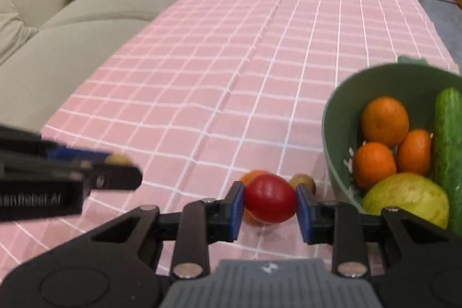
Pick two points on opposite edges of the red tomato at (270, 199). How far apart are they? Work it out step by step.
Physical size ≈ 2.6 cm
Edge pixels: (270, 173), (270, 224)
Size in pixels = 224 - 173 = 51 px
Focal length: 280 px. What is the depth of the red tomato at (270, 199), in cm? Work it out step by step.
Distance from the camera = focal length × physical size / size in pixels = 280 × 2.6 / 51 = 14.3 cm
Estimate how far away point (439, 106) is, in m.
0.228
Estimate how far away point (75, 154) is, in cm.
15.8
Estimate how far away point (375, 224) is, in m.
0.087
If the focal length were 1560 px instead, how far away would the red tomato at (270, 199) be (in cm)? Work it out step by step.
Distance from the camera = focal length × physical size / size in pixels = 1560 × 2.6 / 51 = 79.5 cm
